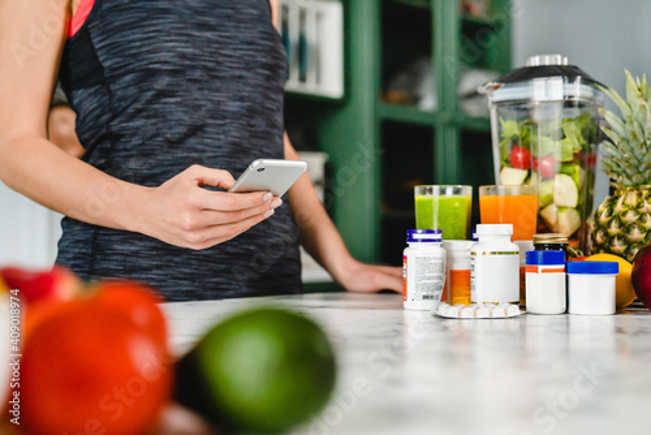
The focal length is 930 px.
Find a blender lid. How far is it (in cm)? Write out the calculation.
Location: (542, 81)
Edge pixels: (479, 87), (599, 82)
Span in pixels = sqrt((599 - 479)^2 + (87 - 82)^2) = 120 px
True span: about 17.2 cm
Depth = focal length * true span / span in pixels = 930 * 17.2 / 120 = 133.3 cm
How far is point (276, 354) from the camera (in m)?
0.650
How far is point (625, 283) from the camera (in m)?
1.147
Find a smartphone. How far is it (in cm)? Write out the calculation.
Location: (270, 176)
Edge pixels: (228, 190), (306, 168)
Span in pixels = sqrt((306 - 228)^2 + (190 - 168)^2) = 81 px
True span: about 9.3 cm
Depth = focal length * true span / span in pixels = 930 * 9.3 / 81 = 106.8 cm
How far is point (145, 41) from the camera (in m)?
1.331
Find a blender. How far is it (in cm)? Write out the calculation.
Location: (550, 141)
Edge pixels: (531, 57), (576, 248)
Span in pixels = sqrt((576 - 531)^2 + (248 - 57)^2) = 196 px
True span: about 27.7 cm
Depth = focal length * true span / span in pixels = 930 * 27.7 / 196 = 131.4 cm
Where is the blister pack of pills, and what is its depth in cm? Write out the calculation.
Location: (478, 310)
Edge pixels: (436, 311), (524, 311)
Span in pixels = 524 - 436 = 88 px
True span: about 9.8 cm
Depth = focal length * true span / span in pixels = 930 * 9.8 / 88 = 103.6 cm
